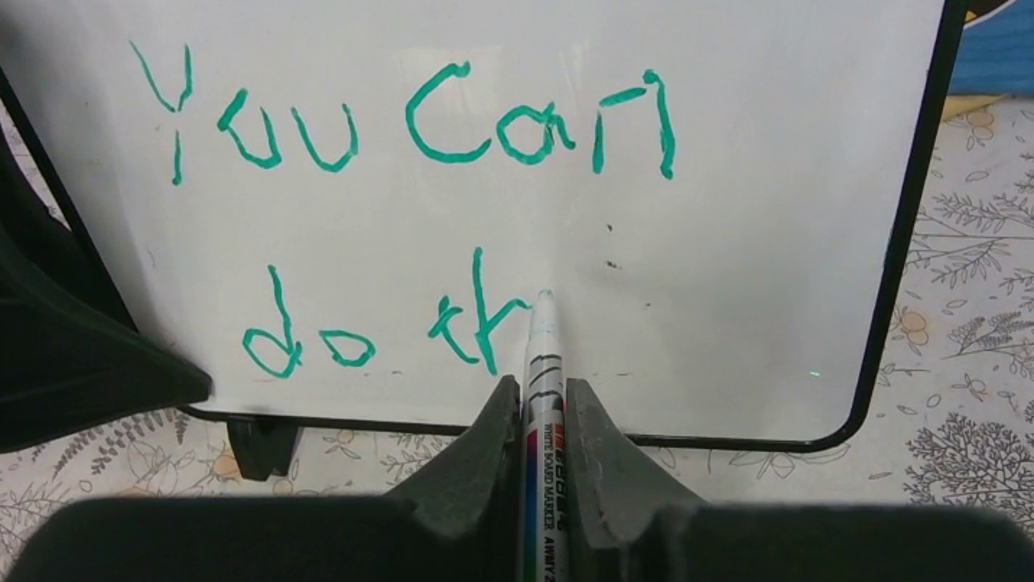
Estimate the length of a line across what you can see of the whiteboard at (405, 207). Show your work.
True span ≈ 29.7 cm
Edges: (74, 207), (906, 207)
Span in the image = 906 − 74 = 832 px
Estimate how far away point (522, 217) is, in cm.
21.5
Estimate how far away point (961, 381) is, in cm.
26.5
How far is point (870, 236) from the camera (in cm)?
19.9
